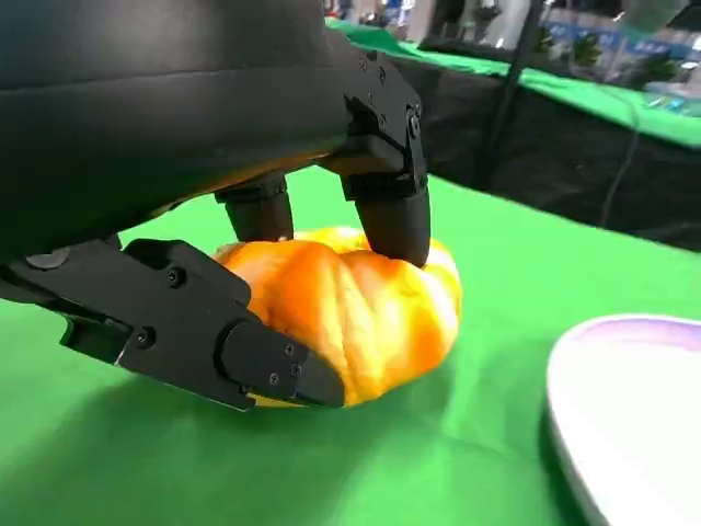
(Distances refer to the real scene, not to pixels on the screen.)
Euclidean point [53, 382]–point [501, 272] ... 0.257 m
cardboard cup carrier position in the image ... not in the image
point [291, 306] distance to camera ... 0.121 m
